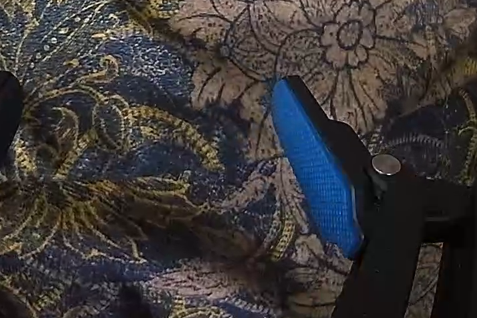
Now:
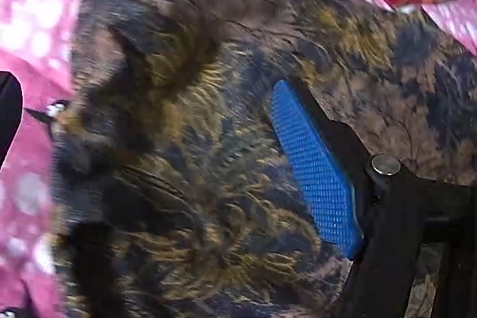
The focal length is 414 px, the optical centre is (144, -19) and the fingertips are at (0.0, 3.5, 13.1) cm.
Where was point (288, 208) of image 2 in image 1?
[154, 104]
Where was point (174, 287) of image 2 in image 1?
out of view
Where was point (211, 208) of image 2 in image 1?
[26, 116]
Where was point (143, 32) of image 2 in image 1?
out of view
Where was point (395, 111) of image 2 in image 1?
out of view
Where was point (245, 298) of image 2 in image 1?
[99, 253]
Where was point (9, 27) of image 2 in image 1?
out of view
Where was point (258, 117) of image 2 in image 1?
out of view
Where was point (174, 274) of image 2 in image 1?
out of view
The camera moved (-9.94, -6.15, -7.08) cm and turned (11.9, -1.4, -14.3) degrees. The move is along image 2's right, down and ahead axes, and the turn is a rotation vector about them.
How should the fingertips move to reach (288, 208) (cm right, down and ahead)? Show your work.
Same point in image 1: (154, 104)
Lens distortion: too large to triangulate
Depth ≈ 21.9 cm
Right of the camera ≈ 9.0 cm
Down from the camera ≈ 14.3 cm
Offset = (right, down, depth) - fingertips = (9.0, 14.3, 21.9) - (0.0, 3.5, 13.1) = (9.0, 10.8, 8.8) cm
Between the fingers? no
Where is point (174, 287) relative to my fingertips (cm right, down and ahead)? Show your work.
Same point in image 1: out of view, so can't triangulate
Depth ≈ 18.0 cm
Right of the camera ≈ 1.6 cm
Down from the camera ≈ 16.8 cm
Offset = (right, down, depth) - fingertips = (1.6, 16.8, 18.0) - (0.0, 3.5, 13.1) = (1.6, 13.3, 4.9) cm
Between the fingers? no
